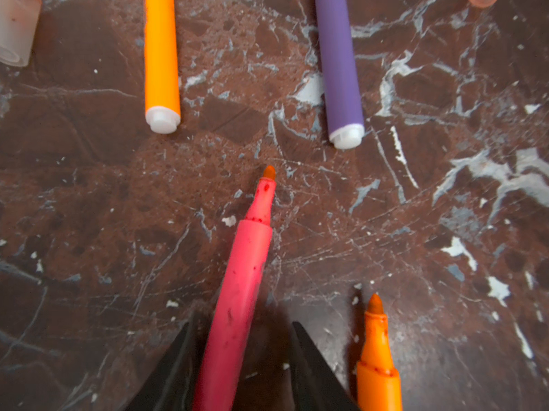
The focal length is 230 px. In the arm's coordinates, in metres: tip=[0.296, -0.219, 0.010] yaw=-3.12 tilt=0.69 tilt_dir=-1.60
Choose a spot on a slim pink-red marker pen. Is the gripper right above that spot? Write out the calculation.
Slim pink-red marker pen: pixel (246, 266)
Spot straight below the gripper: (241, 337)
Offset right in the image ≈ 0.002 m
Offset up in the image ≈ 0.027 m
Image right, in the arm's axes = (cos(yaw), sin(yaw)) = (cos(-3.12), sin(-3.12)) = (-1.000, -0.022)
Image up, in the arm's axes = (-sin(yaw), cos(yaw)) = (0.022, -1.000)
Move = offset right · image right + offset up · image up = 0.002 · (-1.000, -0.022) + 0.027 · (0.022, -1.000) = (-0.001, -0.027) m
Target = tip + move = (0.296, -0.219) + (-0.001, -0.027) = (0.295, -0.246) m
Distance to move = √((-0.001)² + (-0.027)²) = 0.027 m
Lined up (within 0.02 m)? 0.027 ≥ 0.02, so no
